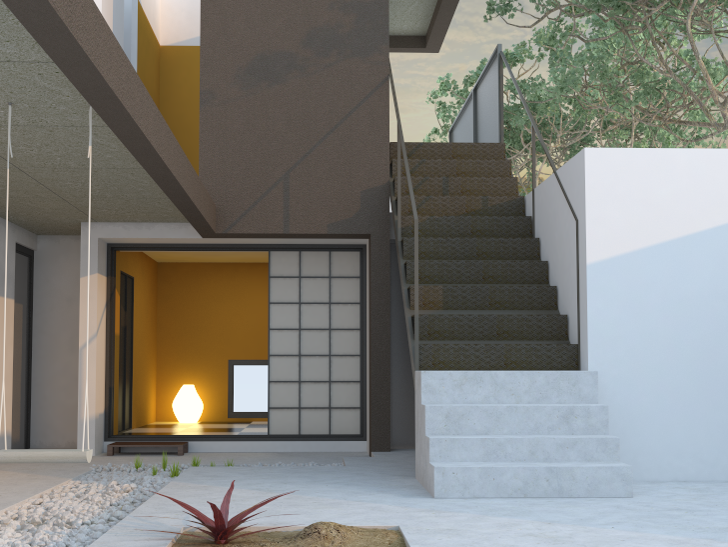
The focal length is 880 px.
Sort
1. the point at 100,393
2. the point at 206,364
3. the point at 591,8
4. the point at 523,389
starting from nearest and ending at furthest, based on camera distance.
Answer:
the point at 523,389 < the point at 100,393 < the point at 591,8 < the point at 206,364

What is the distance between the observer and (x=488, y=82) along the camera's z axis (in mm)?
9481

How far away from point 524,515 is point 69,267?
6.13 metres

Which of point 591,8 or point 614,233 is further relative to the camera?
point 591,8

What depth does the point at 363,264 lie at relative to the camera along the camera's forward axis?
875 cm

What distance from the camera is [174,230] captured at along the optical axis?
8.32 meters

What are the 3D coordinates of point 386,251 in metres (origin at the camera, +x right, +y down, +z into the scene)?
(0.21, -0.20, 8.10)

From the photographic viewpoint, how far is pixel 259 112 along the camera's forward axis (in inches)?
322

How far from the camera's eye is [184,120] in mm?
11649

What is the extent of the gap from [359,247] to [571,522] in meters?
4.87

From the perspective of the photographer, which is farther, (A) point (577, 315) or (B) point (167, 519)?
(A) point (577, 315)

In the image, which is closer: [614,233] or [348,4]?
[614,233]

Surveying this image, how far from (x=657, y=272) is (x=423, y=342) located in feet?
5.43

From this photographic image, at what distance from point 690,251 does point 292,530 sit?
348 cm

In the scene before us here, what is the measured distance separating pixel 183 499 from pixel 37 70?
2.43 meters

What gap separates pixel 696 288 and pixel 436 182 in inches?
105

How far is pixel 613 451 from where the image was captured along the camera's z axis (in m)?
5.32

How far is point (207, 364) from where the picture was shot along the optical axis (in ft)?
37.1

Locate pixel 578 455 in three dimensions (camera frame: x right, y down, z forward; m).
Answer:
(1.30, 1.10, 5.31)

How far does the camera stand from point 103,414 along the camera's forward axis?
841cm

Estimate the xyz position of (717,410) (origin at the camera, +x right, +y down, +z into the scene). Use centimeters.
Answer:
(237, 92, 595)

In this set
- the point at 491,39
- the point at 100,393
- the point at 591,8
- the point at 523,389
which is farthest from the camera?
the point at 491,39

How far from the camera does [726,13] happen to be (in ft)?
30.3
